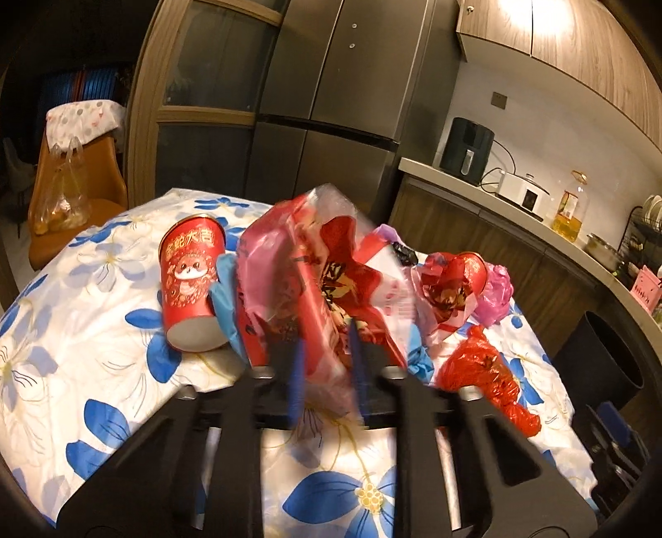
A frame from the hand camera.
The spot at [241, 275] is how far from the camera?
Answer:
13.3 centimetres.
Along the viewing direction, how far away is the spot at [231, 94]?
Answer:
94.6 centimetres.
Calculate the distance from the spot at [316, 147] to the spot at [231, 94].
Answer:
55.8 centimetres.
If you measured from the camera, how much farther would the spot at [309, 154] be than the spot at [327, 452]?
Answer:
80.5 centimetres.
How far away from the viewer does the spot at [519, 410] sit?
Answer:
13.0 centimetres.
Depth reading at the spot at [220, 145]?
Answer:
104.0 centimetres.
